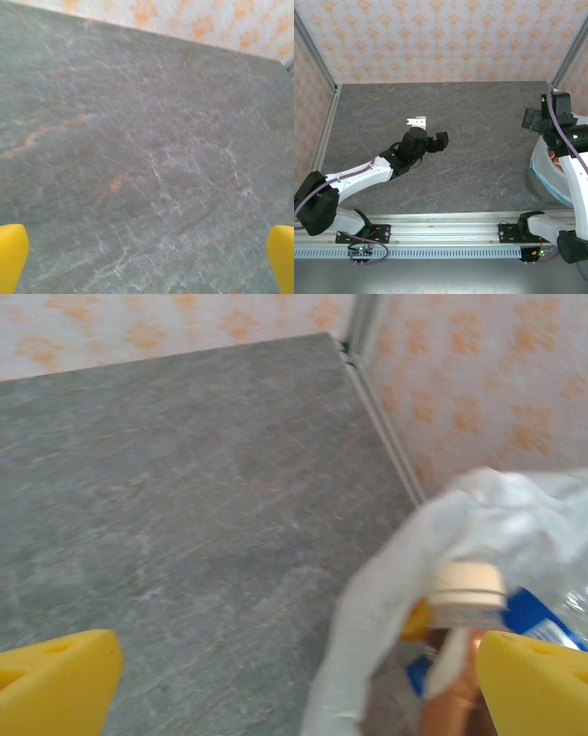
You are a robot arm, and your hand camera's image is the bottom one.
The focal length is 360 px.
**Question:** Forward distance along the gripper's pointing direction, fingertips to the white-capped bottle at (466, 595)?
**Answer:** 57 mm

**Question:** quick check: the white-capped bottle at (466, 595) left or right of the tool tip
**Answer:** Right

